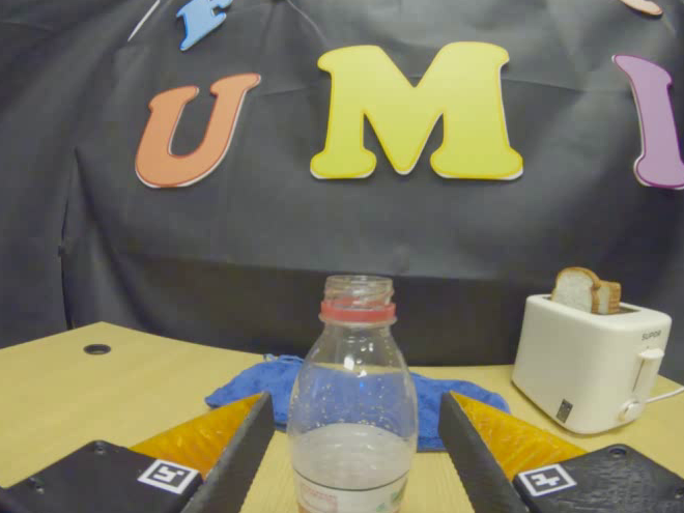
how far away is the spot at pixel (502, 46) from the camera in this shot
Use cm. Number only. 44.8
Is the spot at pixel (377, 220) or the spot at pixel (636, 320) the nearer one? spot at pixel (636, 320)
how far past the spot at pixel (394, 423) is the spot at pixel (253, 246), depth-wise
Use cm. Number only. 46.8
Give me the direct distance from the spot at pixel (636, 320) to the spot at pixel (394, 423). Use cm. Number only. 33.1
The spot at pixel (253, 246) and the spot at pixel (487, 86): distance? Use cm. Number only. 52.9
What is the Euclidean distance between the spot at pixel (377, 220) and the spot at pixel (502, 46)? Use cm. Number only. 45.6
